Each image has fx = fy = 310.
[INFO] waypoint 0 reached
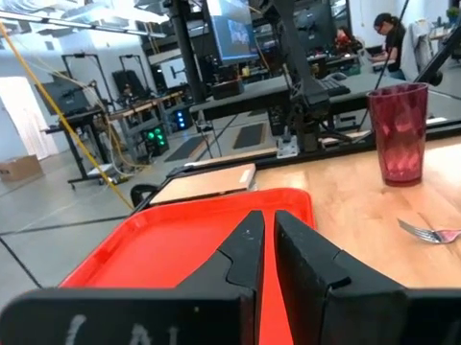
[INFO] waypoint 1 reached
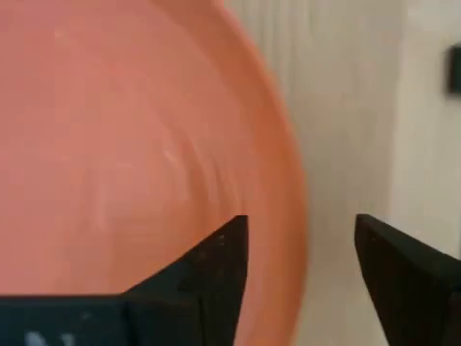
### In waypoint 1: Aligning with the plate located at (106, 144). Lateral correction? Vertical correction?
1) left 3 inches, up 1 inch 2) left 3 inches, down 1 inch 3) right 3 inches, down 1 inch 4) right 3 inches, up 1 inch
1

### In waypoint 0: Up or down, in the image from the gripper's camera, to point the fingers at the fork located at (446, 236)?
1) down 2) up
1

